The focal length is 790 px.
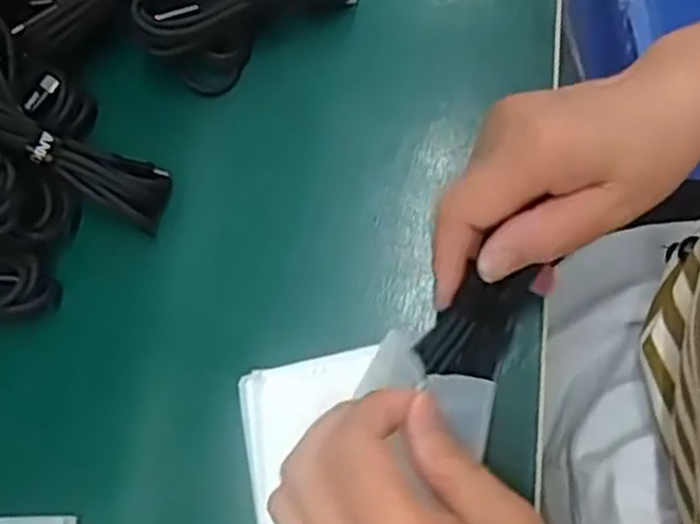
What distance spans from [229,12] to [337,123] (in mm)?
75

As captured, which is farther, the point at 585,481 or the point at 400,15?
the point at 400,15

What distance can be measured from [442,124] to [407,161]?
25mm

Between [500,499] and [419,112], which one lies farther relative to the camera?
[419,112]

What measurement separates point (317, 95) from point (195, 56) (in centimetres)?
6.3

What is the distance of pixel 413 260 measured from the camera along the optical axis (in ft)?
1.200

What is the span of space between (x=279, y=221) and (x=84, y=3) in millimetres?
136

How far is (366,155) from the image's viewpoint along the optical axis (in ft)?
1.266

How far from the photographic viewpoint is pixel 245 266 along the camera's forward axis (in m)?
0.384

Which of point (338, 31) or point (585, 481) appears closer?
point (585, 481)

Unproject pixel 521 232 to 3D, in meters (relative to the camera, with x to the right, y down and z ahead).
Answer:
(0.066, -0.012, 0.300)

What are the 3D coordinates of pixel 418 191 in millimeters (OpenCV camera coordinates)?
(33, -34, 374)

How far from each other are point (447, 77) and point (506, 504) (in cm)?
20.2

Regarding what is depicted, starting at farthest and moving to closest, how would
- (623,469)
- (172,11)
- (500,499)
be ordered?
(172,11)
(623,469)
(500,499)

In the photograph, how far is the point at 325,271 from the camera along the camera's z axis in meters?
0.377

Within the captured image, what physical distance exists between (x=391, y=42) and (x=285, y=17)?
57 mm

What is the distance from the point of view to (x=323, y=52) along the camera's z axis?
39.7 centimetres

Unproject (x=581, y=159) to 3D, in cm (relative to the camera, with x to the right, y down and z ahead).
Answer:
(8.7, -3.9, 29.2)

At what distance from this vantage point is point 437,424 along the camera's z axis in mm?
299

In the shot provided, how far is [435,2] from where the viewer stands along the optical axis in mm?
396

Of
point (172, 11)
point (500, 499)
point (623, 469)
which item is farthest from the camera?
point (172, 11)

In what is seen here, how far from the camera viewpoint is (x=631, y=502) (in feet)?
1.067

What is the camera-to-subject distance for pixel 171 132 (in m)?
0.392
